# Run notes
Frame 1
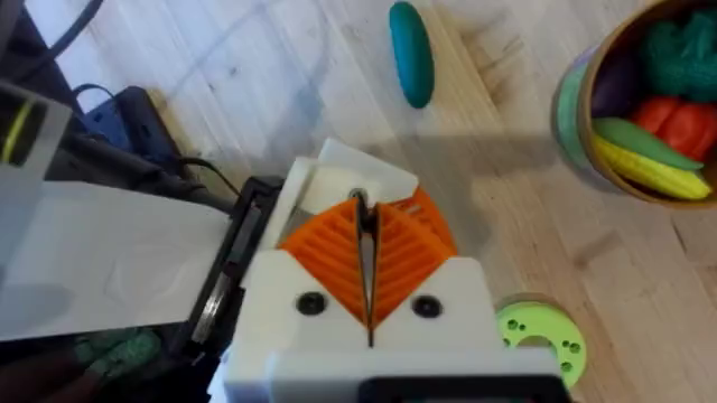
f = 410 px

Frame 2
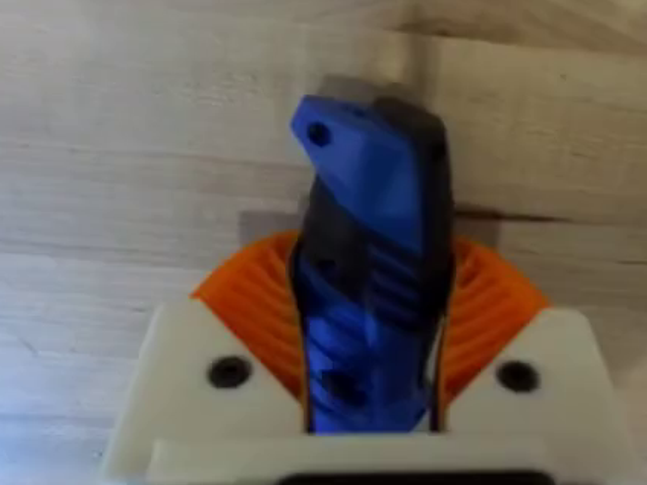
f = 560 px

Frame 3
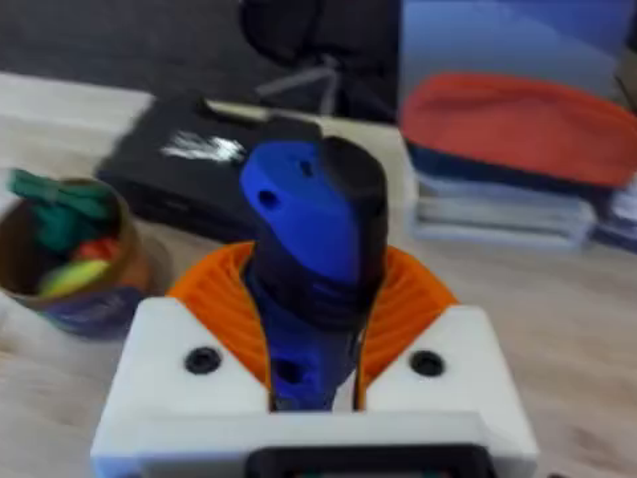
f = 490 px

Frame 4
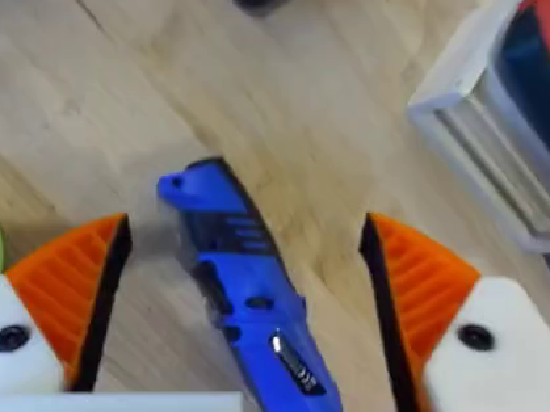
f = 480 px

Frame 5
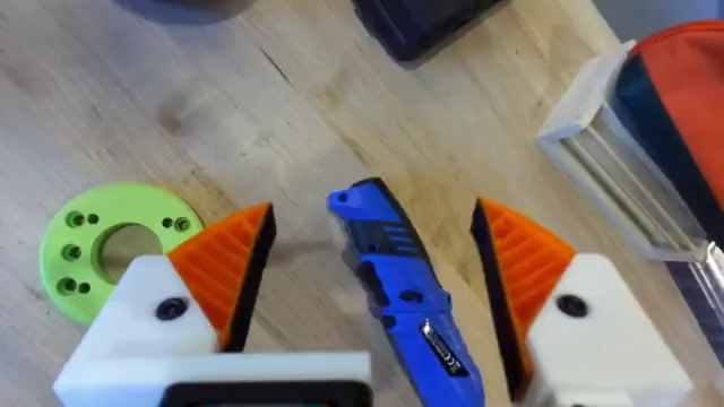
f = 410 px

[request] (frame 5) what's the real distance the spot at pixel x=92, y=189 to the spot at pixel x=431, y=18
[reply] Approx. 9.9 inches
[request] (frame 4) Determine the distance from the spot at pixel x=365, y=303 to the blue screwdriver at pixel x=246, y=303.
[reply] Approx. 5.7 inches
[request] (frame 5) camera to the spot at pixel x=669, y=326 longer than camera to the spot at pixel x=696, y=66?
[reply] Yes
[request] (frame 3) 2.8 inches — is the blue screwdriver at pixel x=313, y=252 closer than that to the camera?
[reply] No
